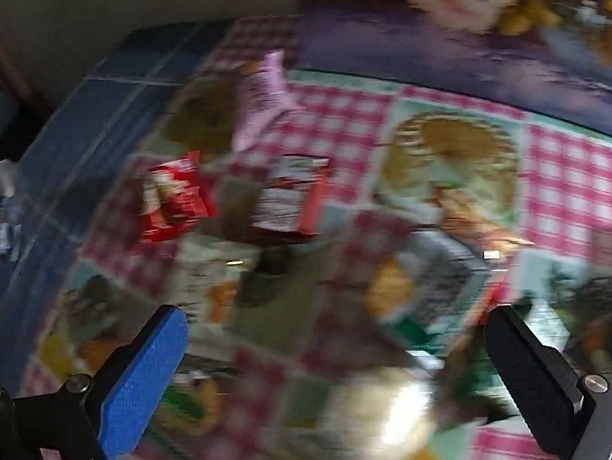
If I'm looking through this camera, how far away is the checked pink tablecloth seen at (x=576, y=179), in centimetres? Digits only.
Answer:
24.1
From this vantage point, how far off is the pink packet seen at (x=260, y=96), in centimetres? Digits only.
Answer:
29.4
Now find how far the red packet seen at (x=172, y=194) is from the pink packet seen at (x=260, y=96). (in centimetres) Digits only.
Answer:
11.4
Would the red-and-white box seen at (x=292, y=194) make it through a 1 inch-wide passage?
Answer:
no
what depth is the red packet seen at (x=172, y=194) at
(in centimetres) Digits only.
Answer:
24.9
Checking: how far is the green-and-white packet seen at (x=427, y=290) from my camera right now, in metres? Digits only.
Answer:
0.170
